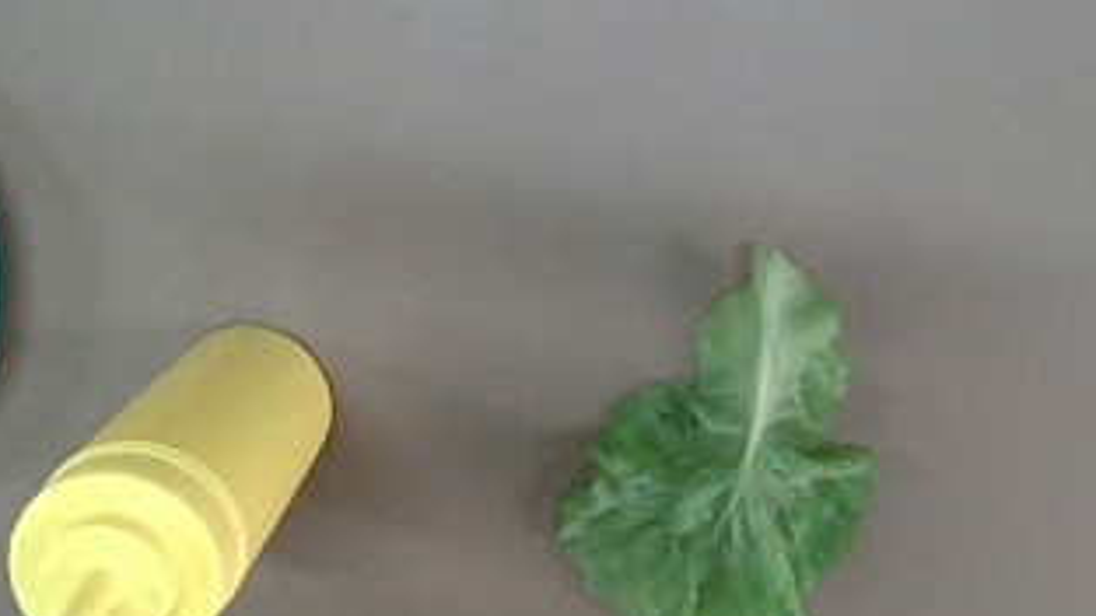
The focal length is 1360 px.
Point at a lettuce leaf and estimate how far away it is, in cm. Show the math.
Position in the image: (723, 498)
Opposite edges: (630, 396), (858, 527)
Apparent size = sqrt((858 - 630)^2 + (527 - 396)^2) = 263 px
Real size ≈ 10.8 cm
Distance = focal length * real size / apparent size = 1360 * 10.8 / 263 = 55.8 cm
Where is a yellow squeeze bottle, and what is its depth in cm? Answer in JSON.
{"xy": [169, 505], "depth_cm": 37.6}
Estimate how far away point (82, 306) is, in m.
0.533
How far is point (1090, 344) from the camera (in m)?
0.537
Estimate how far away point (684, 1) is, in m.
0.503
